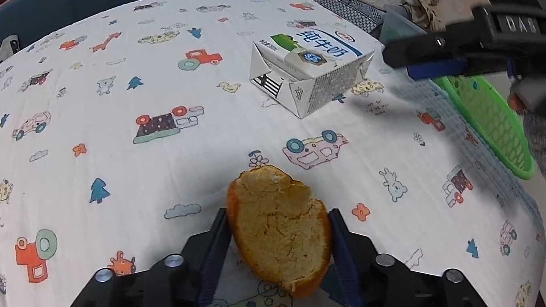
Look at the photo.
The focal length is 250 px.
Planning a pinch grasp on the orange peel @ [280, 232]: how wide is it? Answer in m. 0.055 meters.
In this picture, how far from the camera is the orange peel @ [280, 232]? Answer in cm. 10.3 centimeters.
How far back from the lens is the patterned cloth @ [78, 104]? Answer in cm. 16.5 centimeters.
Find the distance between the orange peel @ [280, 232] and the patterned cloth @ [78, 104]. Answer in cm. 20.7 centimeters.
